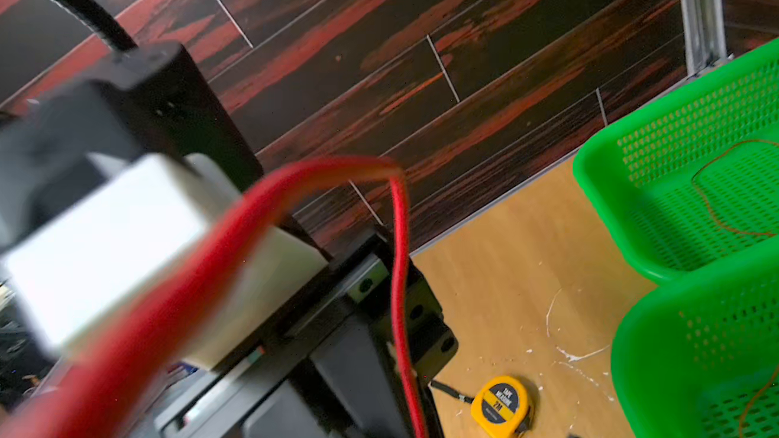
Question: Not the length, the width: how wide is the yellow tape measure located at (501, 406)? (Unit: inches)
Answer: 2.1 inches

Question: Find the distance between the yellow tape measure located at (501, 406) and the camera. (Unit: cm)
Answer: 40.5 centimetres

